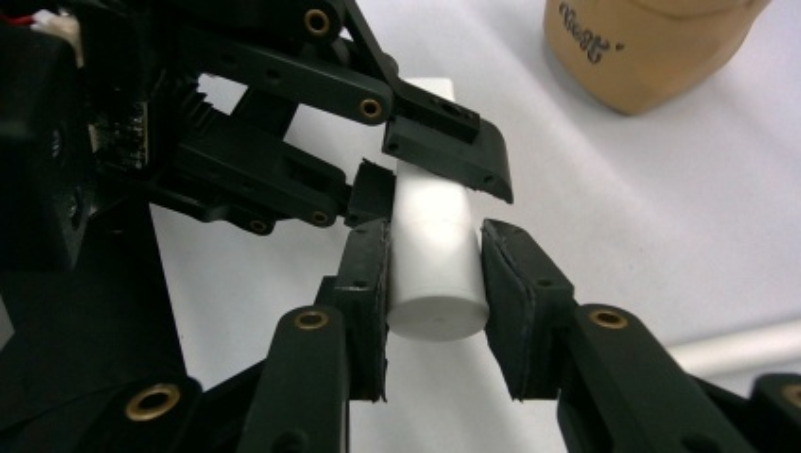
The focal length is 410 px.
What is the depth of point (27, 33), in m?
0.08
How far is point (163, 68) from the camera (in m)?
0.10
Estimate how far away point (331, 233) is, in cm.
20.1
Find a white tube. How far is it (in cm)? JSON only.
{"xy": [437, 299], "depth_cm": 7.6}
